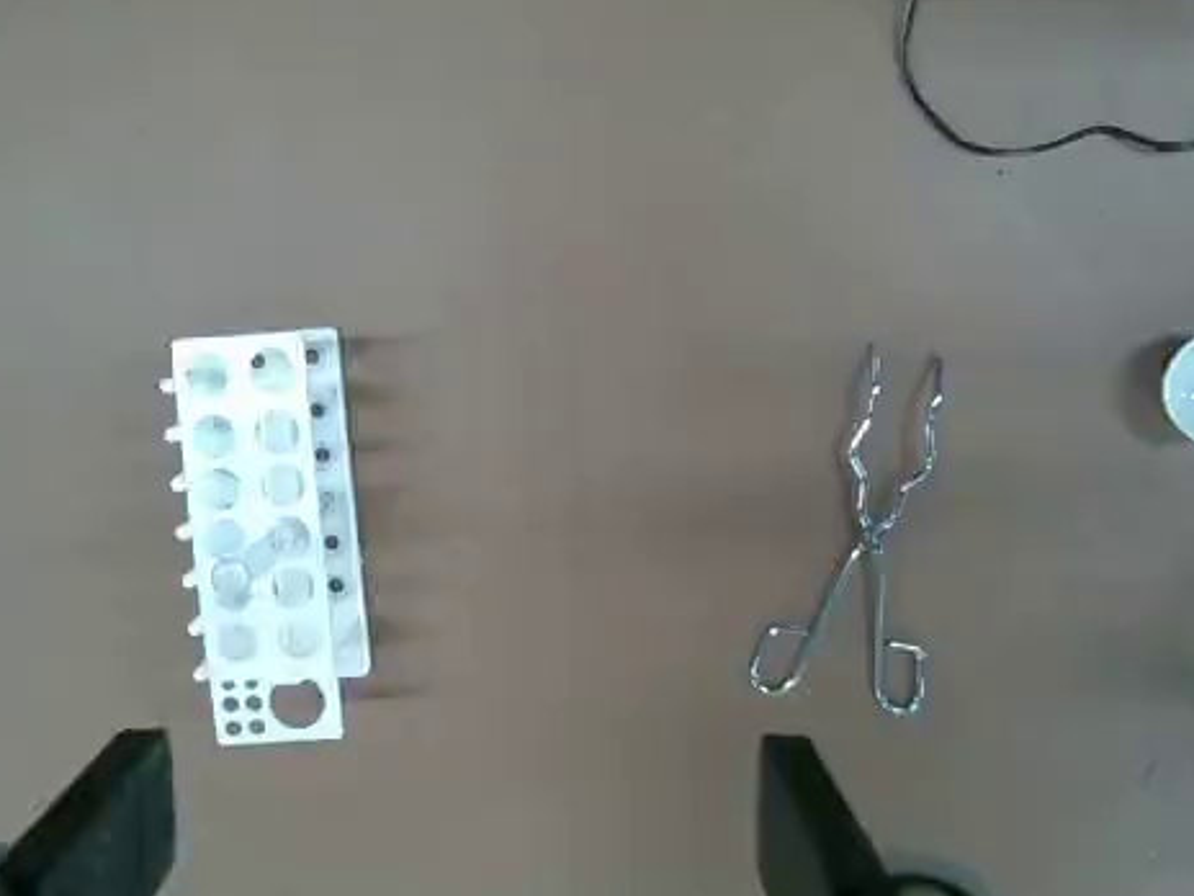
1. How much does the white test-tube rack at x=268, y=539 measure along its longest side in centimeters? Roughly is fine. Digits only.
22
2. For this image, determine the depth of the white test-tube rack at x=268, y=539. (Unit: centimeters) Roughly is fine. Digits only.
53
